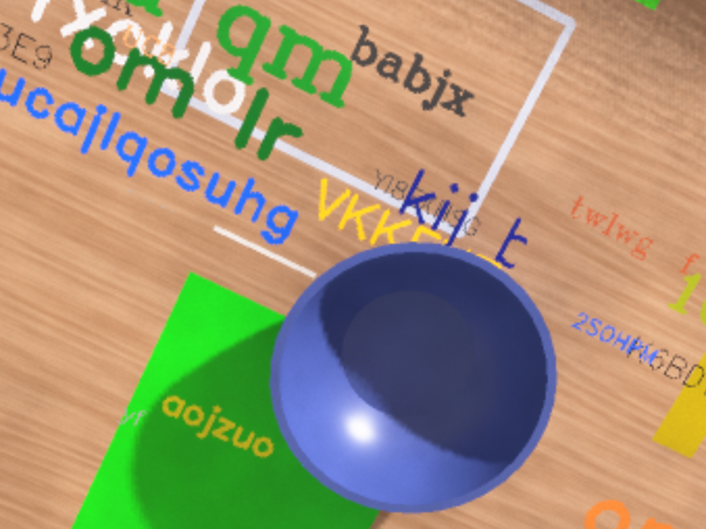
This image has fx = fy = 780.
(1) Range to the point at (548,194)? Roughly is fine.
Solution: about 0.26 m
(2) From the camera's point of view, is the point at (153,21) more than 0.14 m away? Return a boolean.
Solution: true
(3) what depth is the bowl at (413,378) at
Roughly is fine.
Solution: about 0.27 m
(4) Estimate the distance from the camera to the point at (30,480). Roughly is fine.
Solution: about 0.28 m
